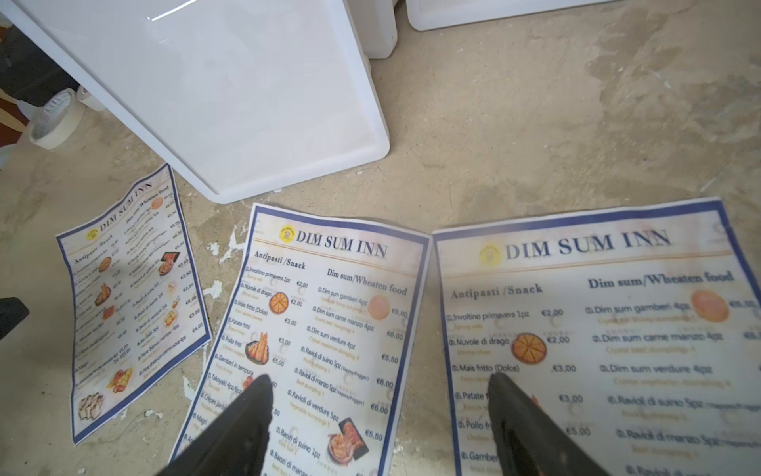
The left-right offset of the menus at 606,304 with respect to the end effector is 11.3 centimetres to the right.
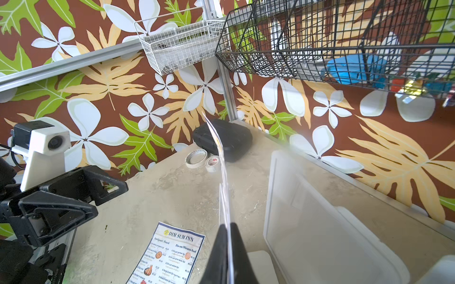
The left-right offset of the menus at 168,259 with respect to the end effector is 13.7 centimetres to the left.
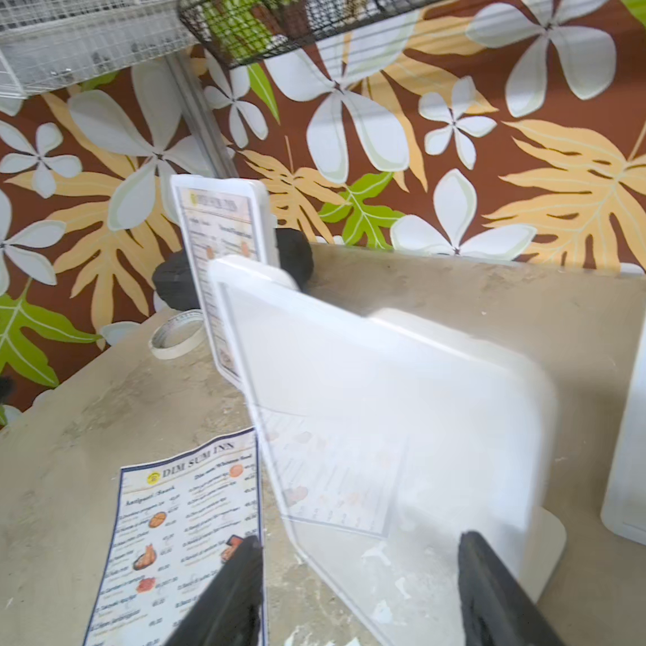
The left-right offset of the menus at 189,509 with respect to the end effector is 15.8 centimetres to the left.
